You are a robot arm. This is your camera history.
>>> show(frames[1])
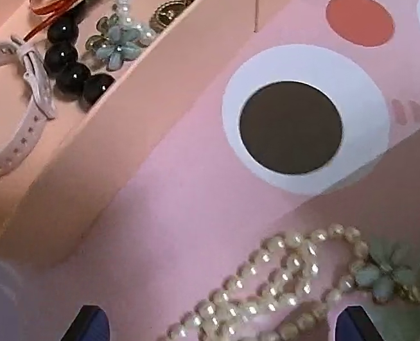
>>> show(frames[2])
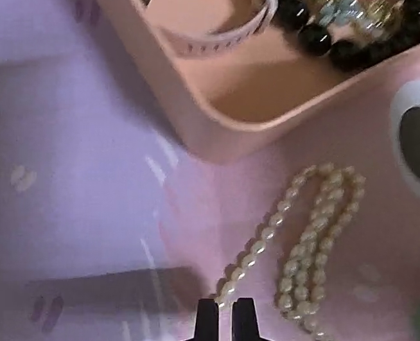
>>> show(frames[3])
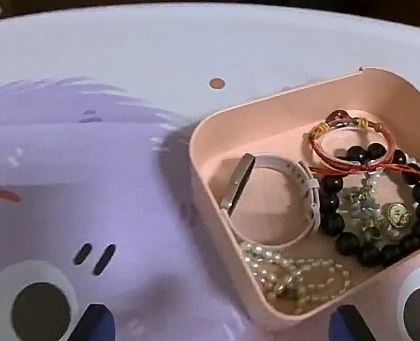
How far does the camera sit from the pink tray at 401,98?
27cm
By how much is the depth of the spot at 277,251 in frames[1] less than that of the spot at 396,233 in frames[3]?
10cm
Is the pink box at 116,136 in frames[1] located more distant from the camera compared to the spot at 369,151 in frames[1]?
no
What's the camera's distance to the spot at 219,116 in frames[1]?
16cm
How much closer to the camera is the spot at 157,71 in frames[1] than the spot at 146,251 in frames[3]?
11cm
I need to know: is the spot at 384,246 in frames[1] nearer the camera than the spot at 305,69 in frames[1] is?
yes
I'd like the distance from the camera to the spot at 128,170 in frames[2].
15cm
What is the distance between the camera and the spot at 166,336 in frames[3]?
21cm
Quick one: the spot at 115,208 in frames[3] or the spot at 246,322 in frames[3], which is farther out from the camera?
the spot at 115,208 in frames[3]
